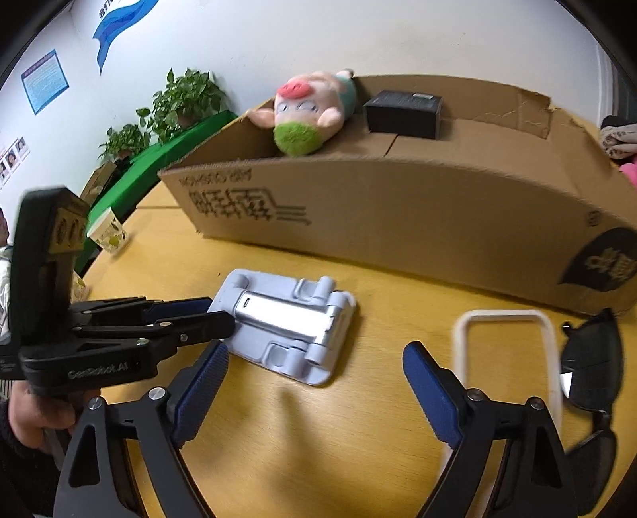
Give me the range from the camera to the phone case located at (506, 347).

It's about 0.111 meters away.

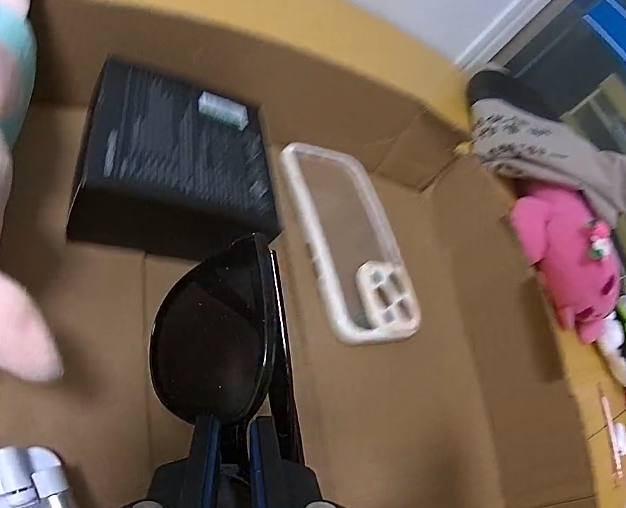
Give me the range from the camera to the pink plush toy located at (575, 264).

It's about 0.457 meters away.

